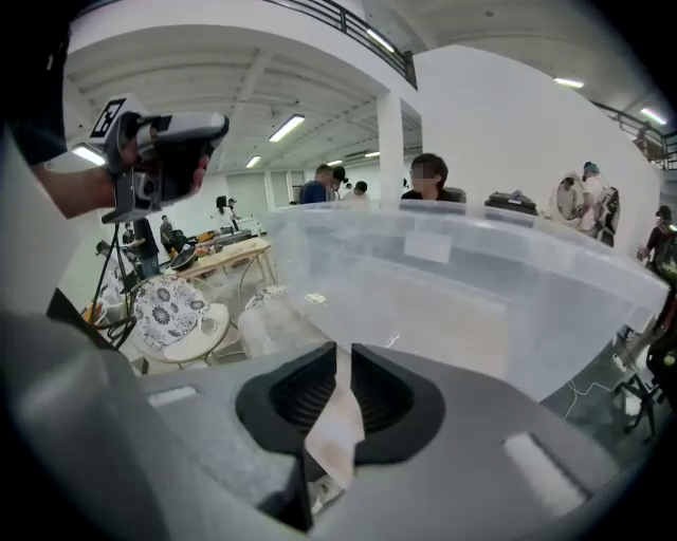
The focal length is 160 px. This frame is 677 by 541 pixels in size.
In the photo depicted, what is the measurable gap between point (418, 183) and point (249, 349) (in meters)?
1.15

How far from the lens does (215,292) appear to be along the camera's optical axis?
7.513ft

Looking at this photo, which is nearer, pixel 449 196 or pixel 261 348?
pixel 261 348

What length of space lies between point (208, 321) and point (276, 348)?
54.8 centimetres

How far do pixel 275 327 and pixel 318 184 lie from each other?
1574 millimetres

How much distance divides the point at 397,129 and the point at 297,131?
2466 mm

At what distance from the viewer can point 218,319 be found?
2.169ft

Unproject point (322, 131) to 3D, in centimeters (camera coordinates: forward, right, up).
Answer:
(283.7, -44.8, 289.6)

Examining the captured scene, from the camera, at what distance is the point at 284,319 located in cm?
41.5

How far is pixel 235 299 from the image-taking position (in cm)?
214.1

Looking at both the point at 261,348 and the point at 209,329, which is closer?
the point at 261,348

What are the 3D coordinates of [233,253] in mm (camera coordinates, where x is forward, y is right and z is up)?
(1725, -1341, 149)

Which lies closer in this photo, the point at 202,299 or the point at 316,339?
the point at 316,339

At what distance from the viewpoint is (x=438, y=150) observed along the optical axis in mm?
1934

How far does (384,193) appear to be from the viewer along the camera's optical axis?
79.19 inches

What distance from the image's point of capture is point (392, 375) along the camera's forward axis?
0.07 m

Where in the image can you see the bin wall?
(476, 286)

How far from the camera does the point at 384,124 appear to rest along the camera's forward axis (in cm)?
163.7
